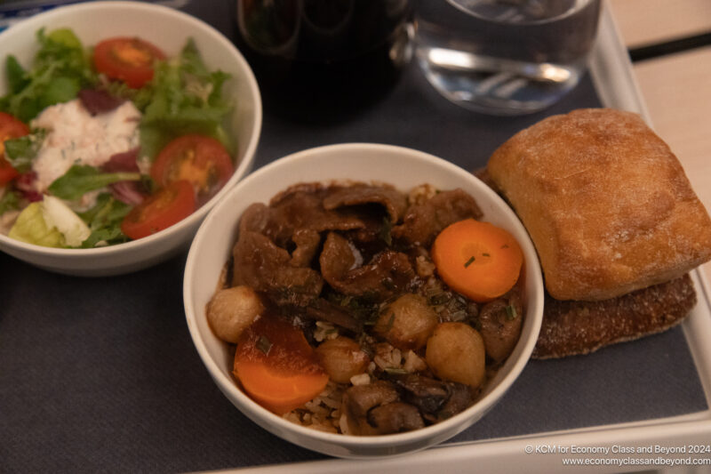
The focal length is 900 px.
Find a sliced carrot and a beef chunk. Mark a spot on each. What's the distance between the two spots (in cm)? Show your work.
Sliced carrot: at (277, 365), depth ≈ 29.1 cm
Beef chunk: at (435, 217), depth ≈ 32.1 cm
Difference in the image plane ≈ 7.3 cm
Depth difference = 32.1 - 29.1 = 3.0 cm
Straight-line distance = sqrt(difference in the image plane^2 + depth difference^2) = sqrt(7.3^2 + 3.0^2) = 7.9 cm
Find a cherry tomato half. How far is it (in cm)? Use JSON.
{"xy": [194, 164], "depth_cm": 36.1}
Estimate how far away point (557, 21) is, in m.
0.372
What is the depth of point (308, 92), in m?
0.373
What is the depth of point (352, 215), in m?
0.324
